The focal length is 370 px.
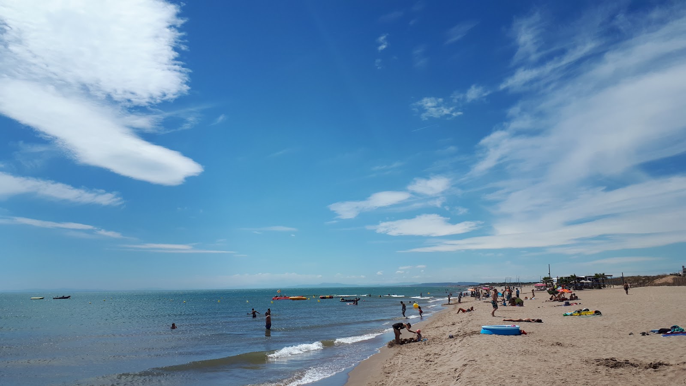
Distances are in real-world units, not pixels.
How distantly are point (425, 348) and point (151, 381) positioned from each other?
36.9 ft

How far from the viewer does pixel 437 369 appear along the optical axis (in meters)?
11.0

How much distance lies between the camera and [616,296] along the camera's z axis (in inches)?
1453

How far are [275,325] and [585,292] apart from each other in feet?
136

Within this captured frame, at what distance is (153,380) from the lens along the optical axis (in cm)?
1511

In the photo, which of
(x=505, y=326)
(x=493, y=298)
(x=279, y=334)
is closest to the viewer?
(x=505, y=326)

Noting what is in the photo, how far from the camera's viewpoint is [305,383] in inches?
535

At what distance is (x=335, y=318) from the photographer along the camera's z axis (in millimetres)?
41344

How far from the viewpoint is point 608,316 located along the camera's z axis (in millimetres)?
19719

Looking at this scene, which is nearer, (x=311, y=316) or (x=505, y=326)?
(x=505, y=326)

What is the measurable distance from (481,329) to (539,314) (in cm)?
1171

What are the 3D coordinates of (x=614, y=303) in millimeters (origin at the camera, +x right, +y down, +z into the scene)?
(21038, 8565, 28484)

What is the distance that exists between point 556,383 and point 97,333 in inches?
1363

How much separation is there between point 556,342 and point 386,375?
5998 millimetres

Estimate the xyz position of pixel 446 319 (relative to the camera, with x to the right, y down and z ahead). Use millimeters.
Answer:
(8130, 9914, 28828)

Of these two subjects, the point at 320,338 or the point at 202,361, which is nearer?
the point at 202,361

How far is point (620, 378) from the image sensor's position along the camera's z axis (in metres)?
8.08

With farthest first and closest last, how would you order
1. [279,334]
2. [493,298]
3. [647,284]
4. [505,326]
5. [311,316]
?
1. [647,284]
2. [311,316]
3. [279,334]
4. [493,298]
5. [505,326]

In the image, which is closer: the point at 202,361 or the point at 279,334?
the point at 202,361

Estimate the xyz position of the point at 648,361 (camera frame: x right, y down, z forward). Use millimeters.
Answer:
(7659, 4225, 9219)

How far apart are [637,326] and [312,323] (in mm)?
27163

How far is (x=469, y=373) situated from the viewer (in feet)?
30.4

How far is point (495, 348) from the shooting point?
11.7m
